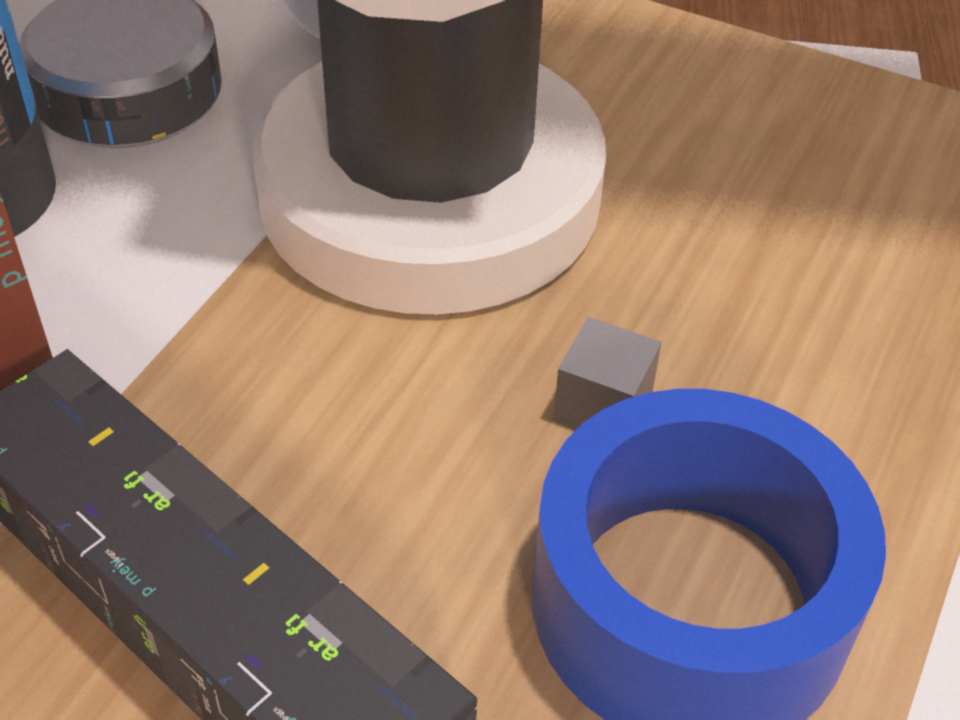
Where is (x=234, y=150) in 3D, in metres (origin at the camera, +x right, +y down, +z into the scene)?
(-0.108, -0.093, 0.590)

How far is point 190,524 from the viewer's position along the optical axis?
40.5 cm

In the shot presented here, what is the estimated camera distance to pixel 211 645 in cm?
37.8

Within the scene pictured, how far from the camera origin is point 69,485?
41.4cm

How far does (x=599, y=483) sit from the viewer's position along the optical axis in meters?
0.42

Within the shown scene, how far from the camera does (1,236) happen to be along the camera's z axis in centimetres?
42.0

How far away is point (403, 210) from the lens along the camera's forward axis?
0.51 m

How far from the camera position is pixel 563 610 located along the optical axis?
394 mm

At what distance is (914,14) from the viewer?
7.066 ft

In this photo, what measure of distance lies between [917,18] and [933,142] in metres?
1.68

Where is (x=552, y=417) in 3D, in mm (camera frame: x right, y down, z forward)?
(27, 21, 491)

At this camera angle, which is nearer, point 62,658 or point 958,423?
point 62,658

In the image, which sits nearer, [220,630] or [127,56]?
[220,630]

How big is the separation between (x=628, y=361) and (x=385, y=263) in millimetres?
100

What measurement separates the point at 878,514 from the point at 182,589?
0.21 meters

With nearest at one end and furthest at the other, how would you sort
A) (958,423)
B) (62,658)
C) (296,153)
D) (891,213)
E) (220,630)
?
(220,630) < (62,658) < (958,423) < (296,153) < (891,213)

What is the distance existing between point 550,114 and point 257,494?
20.4cm
